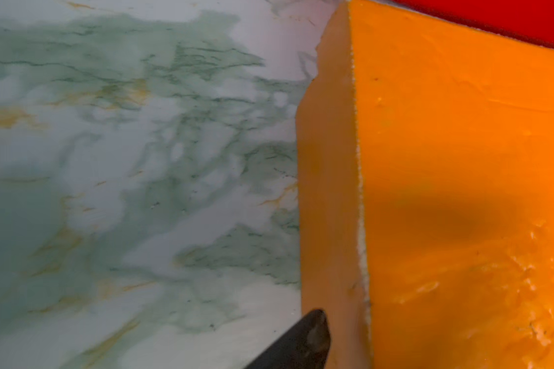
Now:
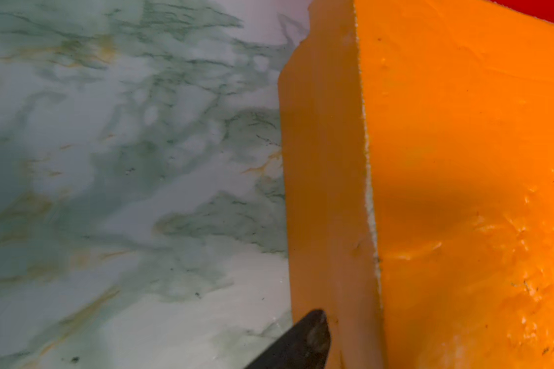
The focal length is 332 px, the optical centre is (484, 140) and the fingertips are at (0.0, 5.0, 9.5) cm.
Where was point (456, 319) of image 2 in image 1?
[453, 367]
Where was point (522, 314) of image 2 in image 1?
[528, 360]
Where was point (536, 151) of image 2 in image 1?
[544, 185]
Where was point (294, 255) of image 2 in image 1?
[306, 287]
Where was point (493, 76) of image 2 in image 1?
[497, 108]
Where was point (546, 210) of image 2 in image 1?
out of view
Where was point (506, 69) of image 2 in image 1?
[511, 100]
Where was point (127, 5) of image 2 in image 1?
[161, 50]
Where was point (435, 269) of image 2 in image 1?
[431, 313]
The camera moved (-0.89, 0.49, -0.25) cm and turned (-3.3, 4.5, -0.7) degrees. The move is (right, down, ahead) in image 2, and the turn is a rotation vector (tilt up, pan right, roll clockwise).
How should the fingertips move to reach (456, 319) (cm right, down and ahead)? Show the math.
Match in image 1: (453, 367)
Lens distortion: small
Corrected for the turn = (453, 367) rotated by (3.3, -4.5, 0.7) degrees = (425, 342)
Disparity in x = 425 - 456 = -31 px
Pixels from centre = 425 - 484 = -59 px
Depth = (focal length * move right - pixels from centre * move ahead) / disparity = (332 * (-0.89) - (-59) * (-0.25)) / (-31) = (-295.48 - 14.75) / (-31) = -310.23 / (-31) = 10.0 cm
Right of the camera ~ -0.9 cm
Down from the camera ~ 5.1 cm
Offset = (right, down, depth) - fingertips = (-0.9, 5.1, 10.0) - (0.0, 5.0, 9.5) = (-0.9, 0.1, 0.5) cm
Between the fingers? yes
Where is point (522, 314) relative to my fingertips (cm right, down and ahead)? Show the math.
Match in image 1: (528, 360)
Lens distortion: small
Corrected for the turn = (528, 360) rotated by (3.3, -4.5, 0.7) degrees = (498, 332)
Disparity in x = 498 - 522 = -24 px
Pixels from centre = 498 - 484 = 14 px
Depth = (focal length * move right - pixels from centre * move ahead) / disparity = (332 * (-0.89) - 14 * (-0.25)) / (-24) = (-295.48 - (-3.5)) / (-24) = -291.98 / (-24) = 12.2 cm
Right of the camera ~ 1.4 cm
Down from the camera ~ 6.0 cm
Offset = (right, down, depth) - fingertips = (1.4, 6.0, 12.2) - (0.0, 5.0, 9.5) = (1.4, 1.0, 2.7) cm
Between the fingers? no
